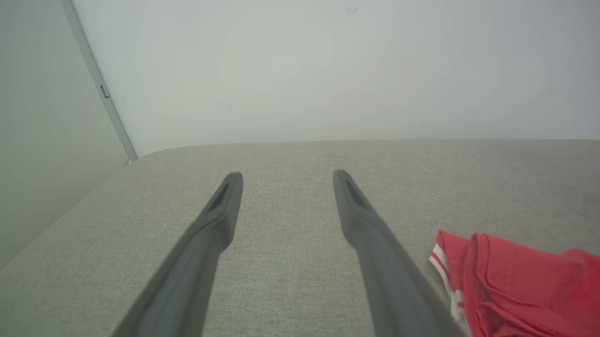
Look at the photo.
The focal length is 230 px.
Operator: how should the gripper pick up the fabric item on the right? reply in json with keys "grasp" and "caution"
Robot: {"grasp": "pinch a raised fold between the fingertips and lift slowly", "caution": "it's soft and may unfold or drag as it lifts"}
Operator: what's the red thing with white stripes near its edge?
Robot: it's a crumpled piece of red fabric, probably a garment.
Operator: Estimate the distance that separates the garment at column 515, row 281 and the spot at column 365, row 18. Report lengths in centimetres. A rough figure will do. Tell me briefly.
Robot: My estimate is 55 centimeters.
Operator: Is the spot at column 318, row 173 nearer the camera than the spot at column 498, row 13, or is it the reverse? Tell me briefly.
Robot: That's the spot at column 318, row 173.
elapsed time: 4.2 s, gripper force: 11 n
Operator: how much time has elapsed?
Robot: 4.2 s
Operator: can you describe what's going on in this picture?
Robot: two dark gripper fingers reach out over a mostly empty grey surface with a pale wall behind it. a crumpled red cloth item with white trim lies off to the right, and nothing is held between the fingers.
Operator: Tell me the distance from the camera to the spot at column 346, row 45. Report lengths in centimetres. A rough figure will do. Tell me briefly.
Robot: Roughly 55 centimeters from the viewpoint.
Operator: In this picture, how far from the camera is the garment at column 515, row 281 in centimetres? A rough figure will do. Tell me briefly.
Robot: About 15 centimeters from the camera.
